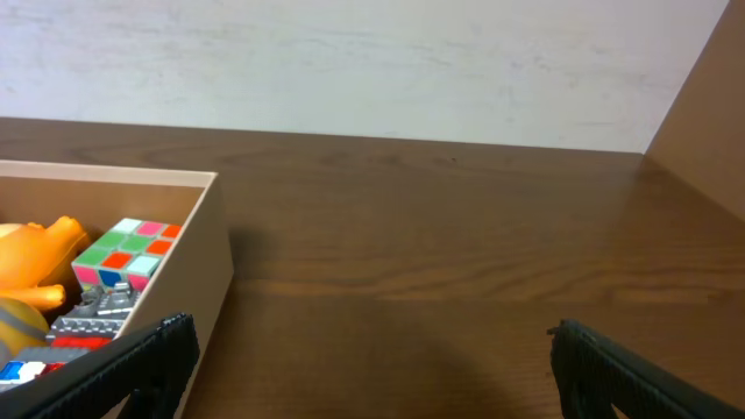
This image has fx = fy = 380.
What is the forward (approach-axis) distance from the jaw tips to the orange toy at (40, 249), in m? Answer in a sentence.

Measured along the approach axis, the fingertips are short of the orange toy at (40, 249) by 0.136 metres.

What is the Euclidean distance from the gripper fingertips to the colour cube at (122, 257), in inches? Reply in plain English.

Straight-line range from the fingertips to the colour cube at (122, 257): 8.8 inches.

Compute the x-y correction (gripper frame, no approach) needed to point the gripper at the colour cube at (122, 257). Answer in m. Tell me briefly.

Shift 0.164 metres to the left and 0.062 metres down.

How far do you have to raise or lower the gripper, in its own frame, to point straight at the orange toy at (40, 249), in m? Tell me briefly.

Go 0.054 metres down.

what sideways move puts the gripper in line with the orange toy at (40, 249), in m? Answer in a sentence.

For the fingers to line up with the orange toy at (40, 249), the hand should shift 0.214 metres to the left.

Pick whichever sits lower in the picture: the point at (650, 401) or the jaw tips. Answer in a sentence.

The point at (650, 401) is lower in the picture.

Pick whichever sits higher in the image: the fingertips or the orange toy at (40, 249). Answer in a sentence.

The orange toy at (40, 249) is higher in the image.

